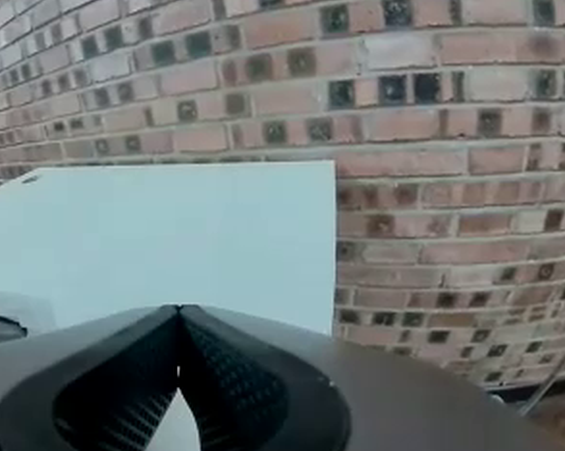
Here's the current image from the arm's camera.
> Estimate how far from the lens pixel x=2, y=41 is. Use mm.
The depth is 443 millimeters.
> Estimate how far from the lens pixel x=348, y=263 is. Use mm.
The depth is 634 millimeters.
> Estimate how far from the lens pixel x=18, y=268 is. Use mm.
The depth is 260 millimeters.
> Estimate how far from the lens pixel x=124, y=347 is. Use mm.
The depth is 67 millimeters.
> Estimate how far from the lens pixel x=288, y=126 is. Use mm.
The depth is 505 millimeters.
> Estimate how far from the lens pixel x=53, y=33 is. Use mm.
The depth is 434 millimeters.
